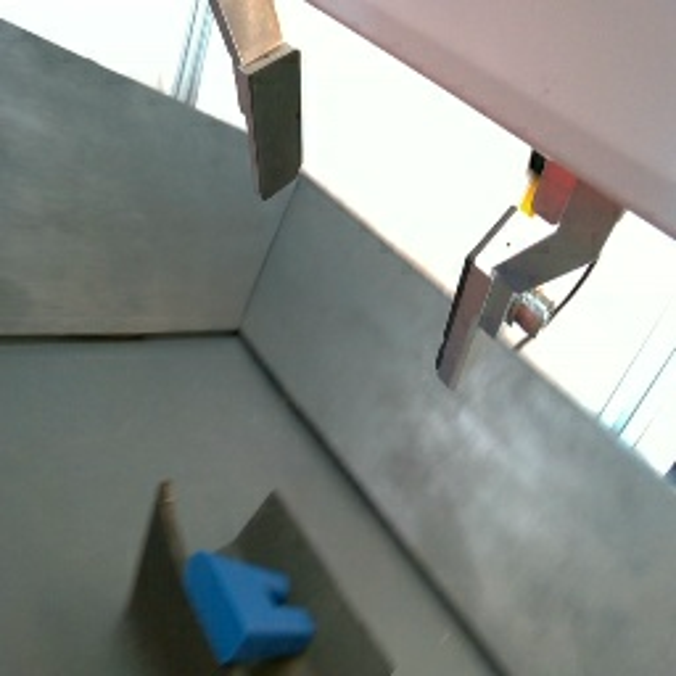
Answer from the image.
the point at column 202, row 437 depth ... 36.6 cm.
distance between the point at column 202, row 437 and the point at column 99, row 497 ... 9.9 cm.
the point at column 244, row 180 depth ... 54.1 cm.
